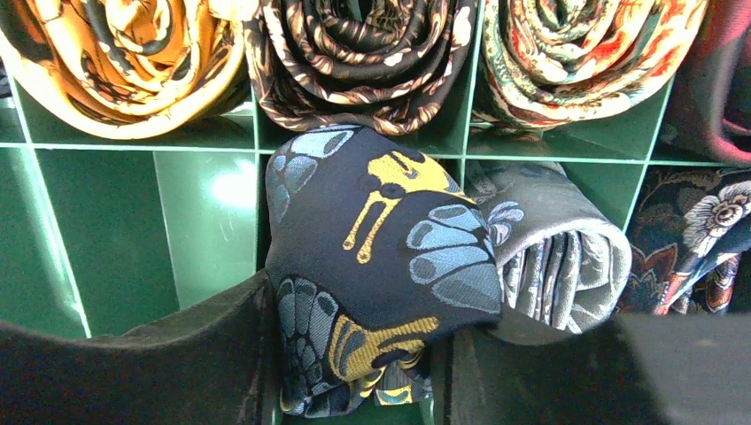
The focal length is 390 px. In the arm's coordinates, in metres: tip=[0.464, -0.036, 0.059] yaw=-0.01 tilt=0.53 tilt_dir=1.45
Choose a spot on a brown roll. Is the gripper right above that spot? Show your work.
Brown roll: at (354, 62)
Where the gripper would land: (355, 261)
Gap right in the image ≈ 0.000 m
Gap up in the image ≈ 0.071 m
Image right, in the arm's axes = (cos(yaw), sin(yaw)) = (cos(-0.01), sin(-0.01)) = (1.000, -0.010)
Image up, in the arm's axes = (-sin(yaw), cos(yaw)) = (0.010, 1.000)
Move = gap right * image right + gap up * image up = 0.000 * (1.000, -0.010) + 0.071 * (0.010, 1.000) = (0.001, 0.071) m
Goal = tip + move = (0.464, -0.036) + (0.001, 0.071) = (0.465, 0.035) m
Distance to move = sqrt(0.001^2 + 0.071^2) = 0.071 m
Lined up (within 0.02 m)? 0.071 >= 0.02, so no
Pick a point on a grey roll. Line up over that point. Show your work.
Grey roll: at (558, 257)
Where the gripper would land: (355, 261)
Gap right in the image ≈ 0.073 m
Gap up in the image ≈ 0.007 m
Image right, in the arm's axes = (cos(yaw), sin(yaw)) = (cos(-0.01), sin(-0.01)) = (1.000, -0.010)
Image up, in the arm's axes = (-sin(yaw), cos(yaw)) = (0.010, 1.000)
Move = gap right * image right + gap up * image up = 0.073 * (1.000, -0.010) + 0.007 * (0.010, 1.000) = (0.073, 0.006) m
Goal = tip + move = (0.464, -0.036) + (0.073, 0.006) = (0.537, -0.030) m
Distance to move = sqrt(0.073^2 + 0.006^2) = 0.073 m
Lined up already (within 0.02 m)? 0.073 >= 0.02, so no
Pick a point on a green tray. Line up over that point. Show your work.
Green tray: at (203, 230)
Where the gripper would land: (355, 261)
Gap right in the image ≈ -0.070 m
Gap up in the image ≈ 0.000 m
Image right, in the arm's axes = (cos(yaw), sin(yaw)) = (cos(-0.01), sin(-0.01)) = (1.000, -0.010)
Image up, in the arm's axes = (-sin(yaw), cos(yaw)) = (0.010, 1.000)
Move = gap right * image right + gap up * image up = -0.070 * (1.000, -0.010) + 0.000 * (0.010, 1.000) = (-0.070, 0.001) m
Goal = tip + move = (0.464, -0.036) + (-0.070, 0.001) = (0.394, -0.035) m
Distance to move = sqrt((-0.070)^2 + 0.001^2) = 0.070 m
Lined up already (within 0.02 m)? 0.070 >= 0.02, so no
